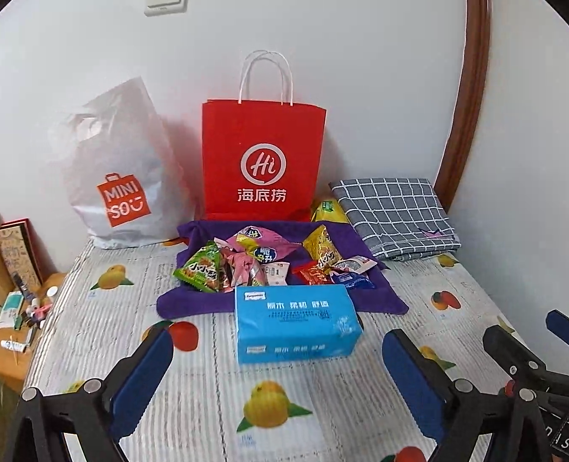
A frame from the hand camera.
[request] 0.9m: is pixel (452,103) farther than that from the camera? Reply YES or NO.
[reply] NO
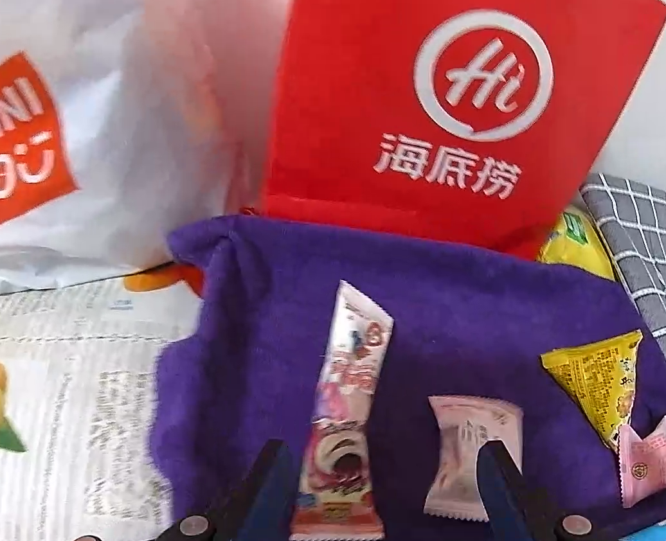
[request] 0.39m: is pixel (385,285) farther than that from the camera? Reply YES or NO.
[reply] NO
